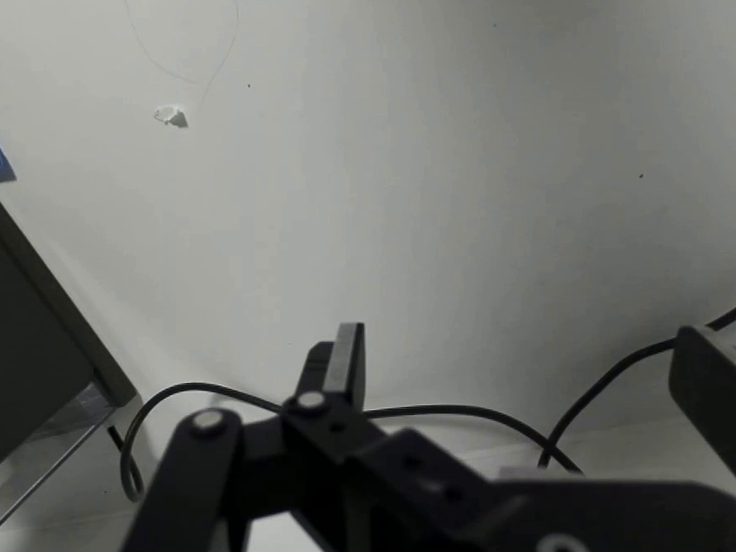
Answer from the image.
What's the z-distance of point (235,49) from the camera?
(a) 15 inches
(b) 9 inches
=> a
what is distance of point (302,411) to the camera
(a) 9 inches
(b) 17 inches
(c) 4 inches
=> c
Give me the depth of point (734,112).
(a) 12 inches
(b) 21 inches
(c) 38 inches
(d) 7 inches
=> a
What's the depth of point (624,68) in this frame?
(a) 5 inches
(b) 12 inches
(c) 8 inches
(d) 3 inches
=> b
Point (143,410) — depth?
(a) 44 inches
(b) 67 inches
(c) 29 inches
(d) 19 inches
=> d
